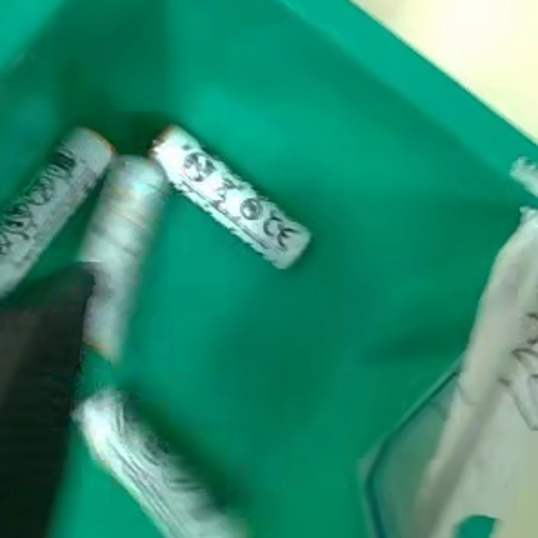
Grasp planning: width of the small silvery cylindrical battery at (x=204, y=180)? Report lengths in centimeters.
1.3 cm
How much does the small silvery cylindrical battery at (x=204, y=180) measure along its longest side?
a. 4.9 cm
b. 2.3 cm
a.
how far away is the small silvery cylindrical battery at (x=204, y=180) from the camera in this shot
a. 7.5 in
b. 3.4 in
a.
